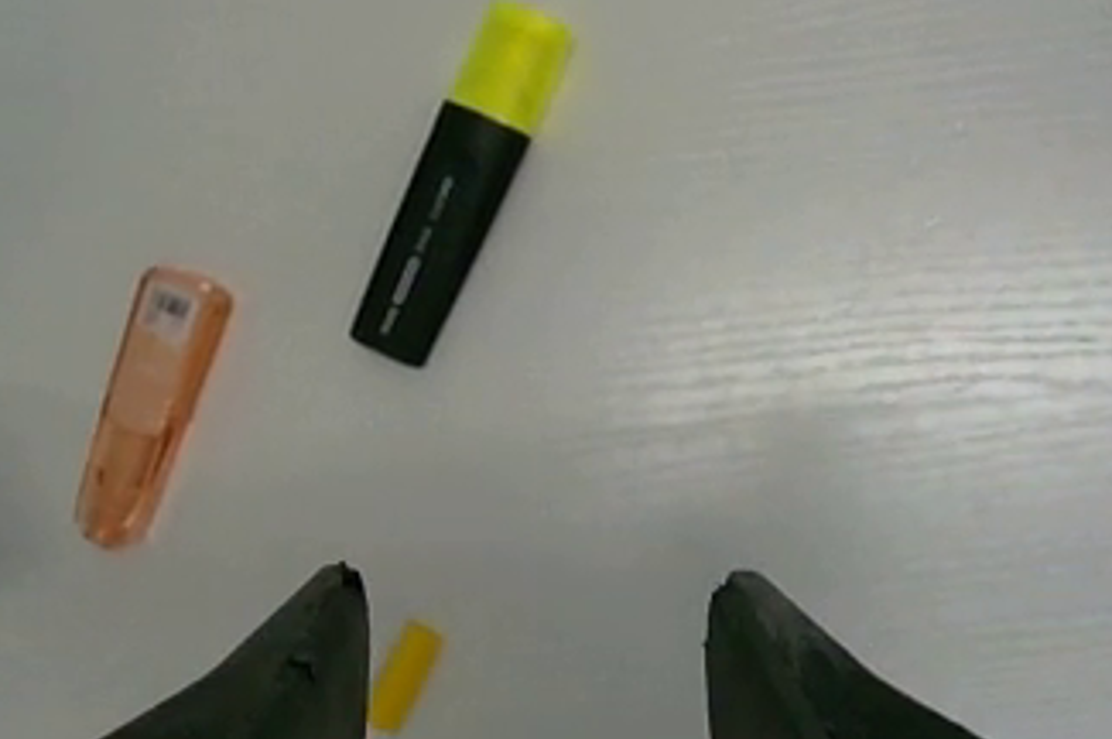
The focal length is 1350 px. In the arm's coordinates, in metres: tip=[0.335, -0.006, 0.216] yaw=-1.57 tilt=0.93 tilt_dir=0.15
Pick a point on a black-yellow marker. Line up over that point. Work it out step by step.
Black-yellow marker: pixel (487, 121)
Where the gripper would land: (700, 519)
Offset right in the picture ≈ -0.057 m
Offset up in the picture ≈ 0.110 m
Picture right, in the arm's axes = (cos(yaw), sin(yaw)) = (cos(-1.57), sin(-1.57)) = (0.001, -1.000)
Picture up, in the arm's axes = (-sin(yaw), cos(yaw)) = (1.000, 0.001)
Move = offset right × picture right + offset up × picture up = -0.057 × (0.001, -1.000) + 0.110 × (1.000, 0.001) = (0.110, 0.057) m
Goal = tip + move = (0.335, -0.006) + (0.110, 0.057) = (0.445, 0.051) m
Length of the move = √(0.110² + 0.057²) = 0.124 m
Lined up before moving (within 0.02 m)? 0.124 ≥ 0.02, so no
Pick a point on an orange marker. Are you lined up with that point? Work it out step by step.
Orange marker: pixel (176, 326)
Where the gripper would land: (700, 519)
Offset right in the picture ≈ -0.150 m
Offset up in the picture ≈ 0.055 m
Picture right, in the arm's axes = (cos(yaw), sin(yaw)) = (cos(-1.57), sin(-1.57)) = (0.001, -1.000)
Picture up, in the arm's axes = (-sin(yaw), cos(yaw)) = (1.000, 0.001)
Move = offset right × picture right + offset up × picture up = -0.150 × (0.001, -1.000) + 0.055 × (1.000, 0.001) = (0.055, 0.150) m
Goal = tip + move = (0.335, -0.006) + (0.055, 0.150) = (0.390, 0.144) m
Length of the move = √(0.055² + 0.150²) = 0.160 m
Lined up (within 0.02 m)? 0.160 ≥ 0.02, so no
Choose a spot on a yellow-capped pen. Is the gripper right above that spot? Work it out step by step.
Yellow-capped pen: pixel (395, 689)
Where the gripper would land: (700, 519)
Offset right in the picture ≈ -0.087 m
Offset up in the picture ≈ -0.049 m
Picture right, in the arm's axes = (cos(yaw), sin(yaw)) = (cos(-1.57), sin(-1.57)) = (0.001, -1.000)
Picture up, in the arm's axes = (-sin(yaw), cos(yaw)) = (1.000, 0.001)
Move = offset right × picture right + offset up × picture up = -0.087 × (0.001, -1.000) + (-0.049) × (1.000, 0.001) = (-0.049, 0.087) m
Goal = tip + move = (0.335, -0.006) + (-0.049, 0.087) = (0.286, 0.081) m
Length of the move = √((-0.049)² + 0.087²) = 0.100 m
Lined up (within 0.02 m)? 0.100 ≥ 0.02, so no
